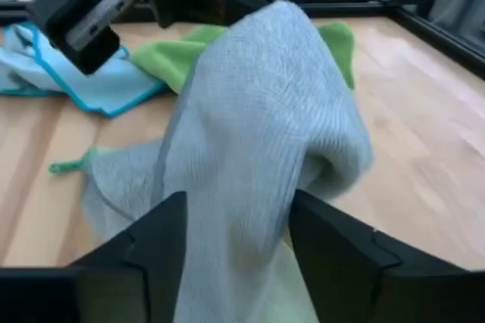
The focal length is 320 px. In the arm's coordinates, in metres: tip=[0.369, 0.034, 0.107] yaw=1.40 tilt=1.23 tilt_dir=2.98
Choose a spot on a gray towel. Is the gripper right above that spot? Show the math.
Gray towel: at (266, 136)
Going straight down, the gripper lands at: (236, 202)
Offset right in the picture ≈ 0.010 m
Offset up in the picture ≈ 0.011 m
Picture right, in the arm's axes = (cos(yaw), sin(yaw)) = (cos(1.40), sin(1.40)) = (0.170, 0.985)
Picture up, in the arm's axes = (-sin(yaw), cos(yaw)) = (-0.985, 0.170)
Move = offset right × picture right + offset up × picture up = 0.010 × (0.170, 0.985) + 0.011 × (-0.985, 0.170) = (-0.009, 0.012) m
New position = tip + move = (0.369, 0.034) + (-0.009, 0.012) = (0.360, 0.046) m
Length of the move = √((-0.009)² + 0.012²) = 0.015 m
Lined up (within 0.02 m)? 0.015 < 0.02, so yes
